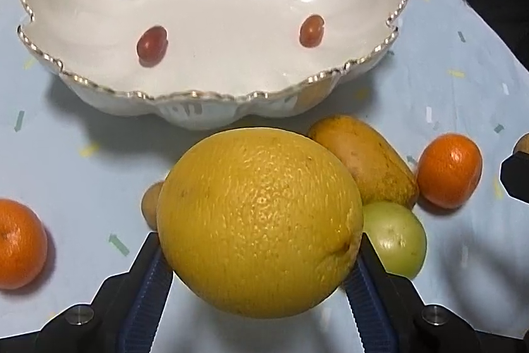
Taking the green round fruit seen at 395,232 as the fixed target, in which direction, right or left, must the big yellow lemon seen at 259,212 travel within the frame?
a) left
b) right
-> b
The green round fruit seen at 395,232 stays put; to reach it, must the big yellow lemon move farther from the camera or closer to it?
a) closer
b) farther
-> b
Given a maximum jaw aperture of 4 cm, is the big yellow lemon too wide to be grasped between the jaws?
a) Yes
b) No
-> a
